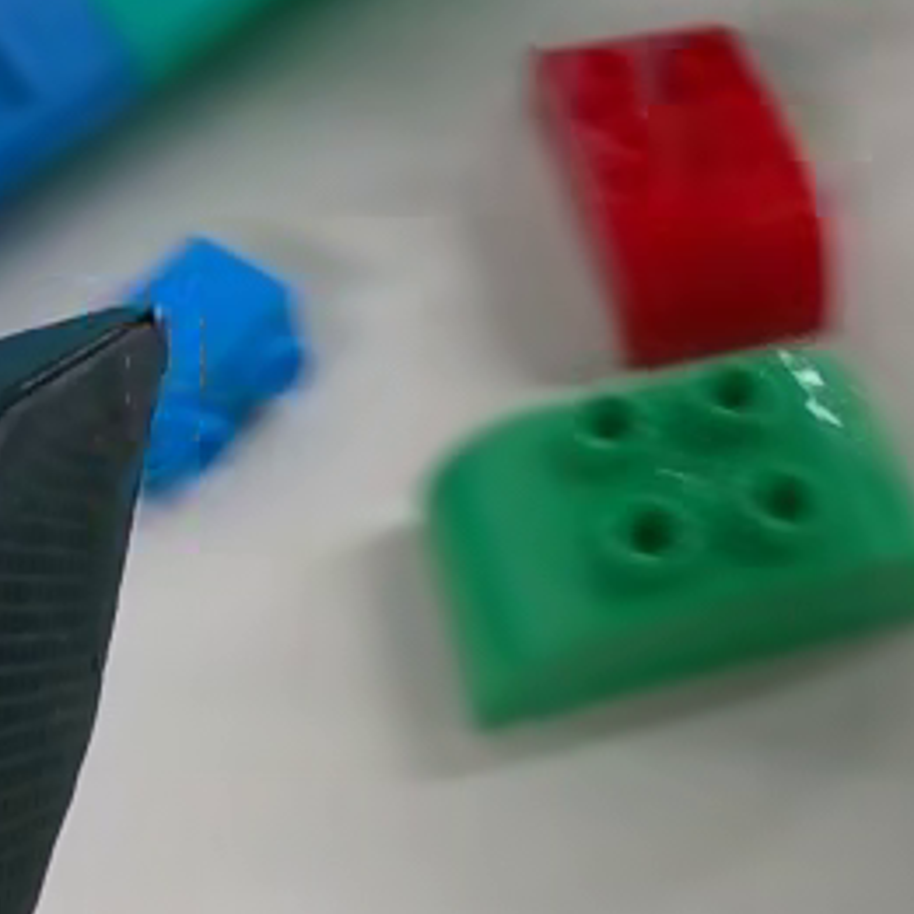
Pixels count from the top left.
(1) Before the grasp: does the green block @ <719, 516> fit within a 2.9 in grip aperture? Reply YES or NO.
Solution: YES
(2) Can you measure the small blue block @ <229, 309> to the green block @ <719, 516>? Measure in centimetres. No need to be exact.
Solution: Straight line: 7 cm.
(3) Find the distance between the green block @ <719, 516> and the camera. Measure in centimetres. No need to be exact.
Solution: Maybe 16 cm.
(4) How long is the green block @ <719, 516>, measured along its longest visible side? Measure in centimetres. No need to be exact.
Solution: I'd guess 6 cm.
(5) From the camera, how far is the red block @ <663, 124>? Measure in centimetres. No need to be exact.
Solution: Depth: 21 cm.
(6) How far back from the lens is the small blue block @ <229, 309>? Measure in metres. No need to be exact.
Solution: Roughly 0.19 m.
